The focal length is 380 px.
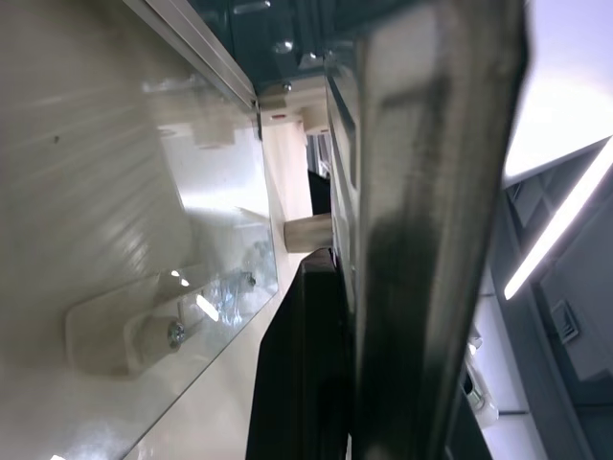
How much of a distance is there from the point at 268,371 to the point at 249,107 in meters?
0.27

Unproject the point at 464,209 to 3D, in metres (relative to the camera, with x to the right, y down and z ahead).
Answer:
(0.019, -0.003, 0.045)

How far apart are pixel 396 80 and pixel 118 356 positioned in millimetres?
137

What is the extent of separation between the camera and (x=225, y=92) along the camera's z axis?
0.824 ft

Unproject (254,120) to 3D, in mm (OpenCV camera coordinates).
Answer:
(-43, -93, 316)

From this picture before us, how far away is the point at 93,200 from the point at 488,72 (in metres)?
0.13

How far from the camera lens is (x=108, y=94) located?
14.1cm

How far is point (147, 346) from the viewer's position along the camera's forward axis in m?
0.15

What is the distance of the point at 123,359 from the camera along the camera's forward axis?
0.454 feet

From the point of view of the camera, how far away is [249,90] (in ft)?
0.96

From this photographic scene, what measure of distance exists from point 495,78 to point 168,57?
0.17m

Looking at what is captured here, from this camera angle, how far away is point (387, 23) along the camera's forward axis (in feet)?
0.15

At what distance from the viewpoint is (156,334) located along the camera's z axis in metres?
0.16

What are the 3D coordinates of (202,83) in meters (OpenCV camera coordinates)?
(-0.059, -0.084, 0.215)

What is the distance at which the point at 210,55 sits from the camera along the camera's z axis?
0.718 ft

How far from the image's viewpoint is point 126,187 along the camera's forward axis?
147 mm
